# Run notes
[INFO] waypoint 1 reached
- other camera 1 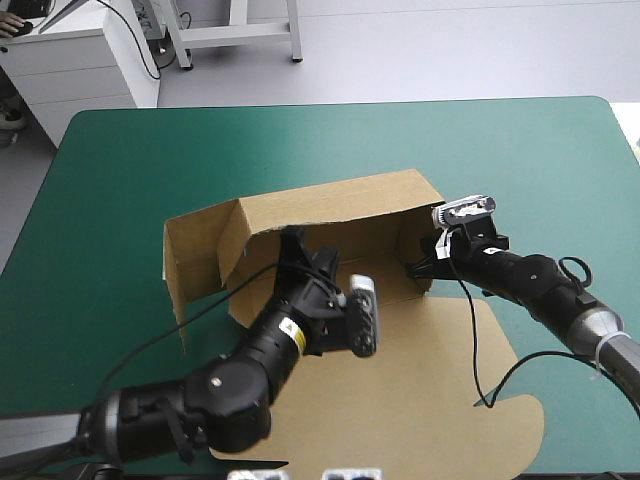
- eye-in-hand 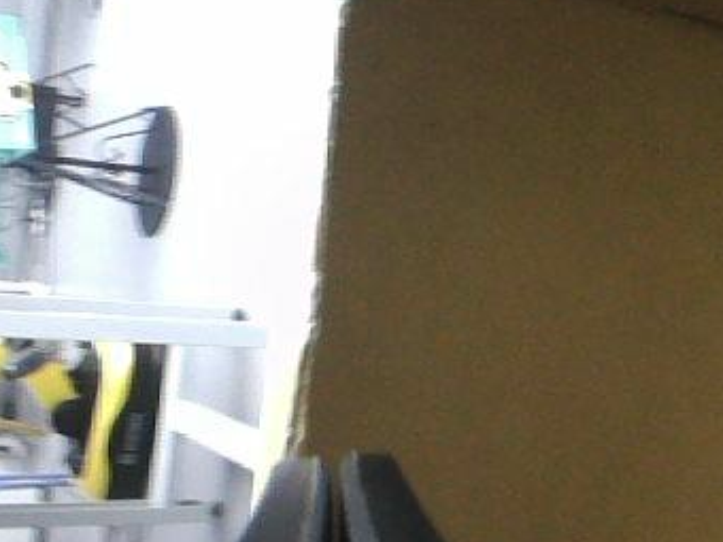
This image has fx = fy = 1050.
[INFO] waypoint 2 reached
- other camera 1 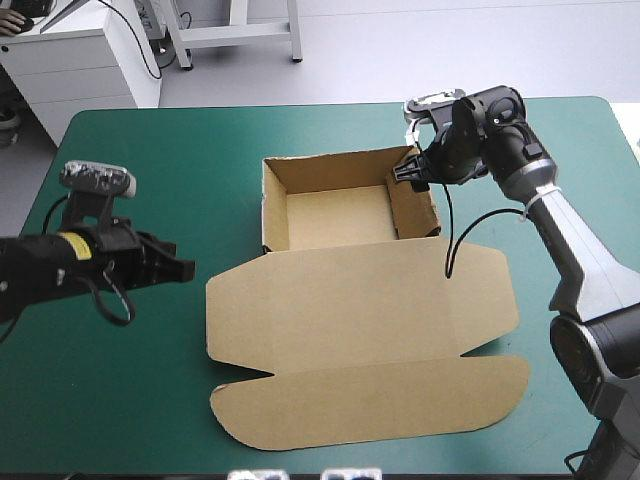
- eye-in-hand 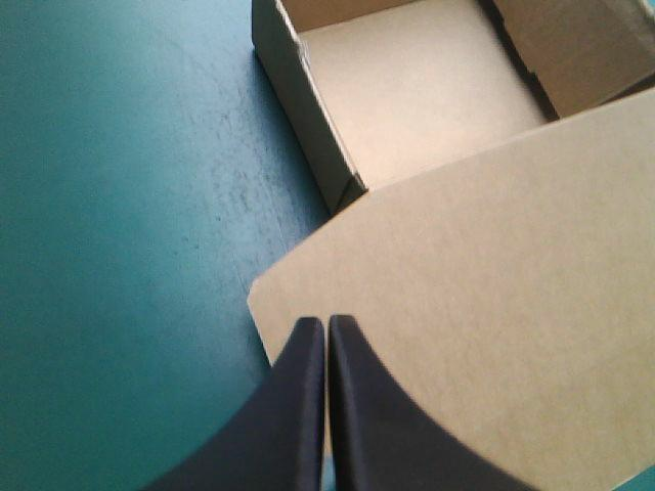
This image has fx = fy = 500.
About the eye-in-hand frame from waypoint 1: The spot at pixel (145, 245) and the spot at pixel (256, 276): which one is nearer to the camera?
The spot at pixel (256, 276)
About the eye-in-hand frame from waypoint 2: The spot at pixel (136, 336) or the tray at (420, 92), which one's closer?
The spot at pixel (136, 336)
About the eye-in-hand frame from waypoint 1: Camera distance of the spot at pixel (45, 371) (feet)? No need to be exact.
11 feet
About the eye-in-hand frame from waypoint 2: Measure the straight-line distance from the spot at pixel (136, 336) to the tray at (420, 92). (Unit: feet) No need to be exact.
1 foot
